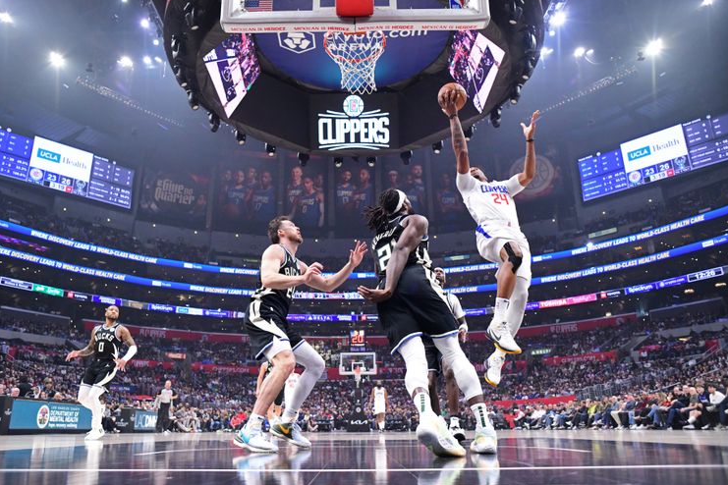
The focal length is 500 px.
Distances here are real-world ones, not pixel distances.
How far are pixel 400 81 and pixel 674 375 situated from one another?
23894 millimetres

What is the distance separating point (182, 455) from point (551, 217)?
147ft

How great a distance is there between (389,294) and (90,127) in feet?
136

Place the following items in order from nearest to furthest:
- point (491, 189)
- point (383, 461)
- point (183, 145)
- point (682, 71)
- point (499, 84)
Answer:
point (383, 461)
point (491, 189)
point (499, 84)
point (682, 71)
point (183, 145)

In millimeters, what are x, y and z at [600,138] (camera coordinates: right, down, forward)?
(19349, -8468, 41453)

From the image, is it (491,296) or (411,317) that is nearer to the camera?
(411,317)

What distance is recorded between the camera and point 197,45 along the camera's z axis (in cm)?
740

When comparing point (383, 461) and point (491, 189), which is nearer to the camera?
point (383, 461)

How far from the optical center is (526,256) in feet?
17.0

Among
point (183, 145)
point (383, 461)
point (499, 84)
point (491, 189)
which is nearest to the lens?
point (383, 461)

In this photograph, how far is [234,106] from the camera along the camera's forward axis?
8270 mm

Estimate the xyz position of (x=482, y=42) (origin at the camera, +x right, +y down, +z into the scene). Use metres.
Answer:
(1.81, -3.05, 7.73)

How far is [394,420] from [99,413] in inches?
709

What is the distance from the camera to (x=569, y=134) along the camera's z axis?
41967 millimetres

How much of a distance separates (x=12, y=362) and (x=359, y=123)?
27.2 metres

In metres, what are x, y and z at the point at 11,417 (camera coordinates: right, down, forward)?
(-8.10, 4.03, 11.47)

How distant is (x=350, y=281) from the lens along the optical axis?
160 ft

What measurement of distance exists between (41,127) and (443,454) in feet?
138

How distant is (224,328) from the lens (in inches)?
1792

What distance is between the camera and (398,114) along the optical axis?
9.12 m

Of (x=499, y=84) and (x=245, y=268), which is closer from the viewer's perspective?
(x=499, y=84)

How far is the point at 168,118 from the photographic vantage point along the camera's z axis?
39839 millimetres

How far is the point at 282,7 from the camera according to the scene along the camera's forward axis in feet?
19.5
